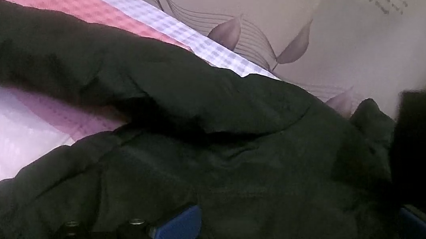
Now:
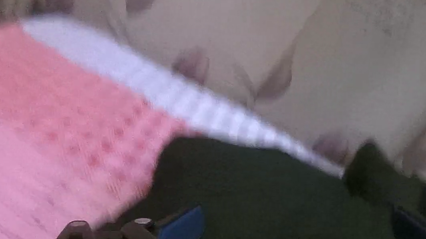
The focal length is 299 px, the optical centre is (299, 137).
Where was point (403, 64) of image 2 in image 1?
[398, 40]
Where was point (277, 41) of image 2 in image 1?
[297, 17]
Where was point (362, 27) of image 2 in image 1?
[365, 8]
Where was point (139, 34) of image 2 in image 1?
[181, 6]
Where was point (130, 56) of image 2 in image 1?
[174, 22]
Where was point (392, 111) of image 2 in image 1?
[388, 79]
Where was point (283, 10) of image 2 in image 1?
out of view
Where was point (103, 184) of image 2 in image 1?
hidden
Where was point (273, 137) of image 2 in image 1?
hidden
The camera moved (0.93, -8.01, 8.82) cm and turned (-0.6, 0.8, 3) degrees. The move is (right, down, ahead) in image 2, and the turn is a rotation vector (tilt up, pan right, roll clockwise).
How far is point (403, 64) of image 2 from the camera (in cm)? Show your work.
In image 1: (398, 40)
Lens distortion: too large to triangulate
Depth ≈ 39.4 cm
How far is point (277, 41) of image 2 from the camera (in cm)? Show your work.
In image 1: (297, 17)
Lens distortion: too large to triangulate
Depth ≈ 39.5 cm
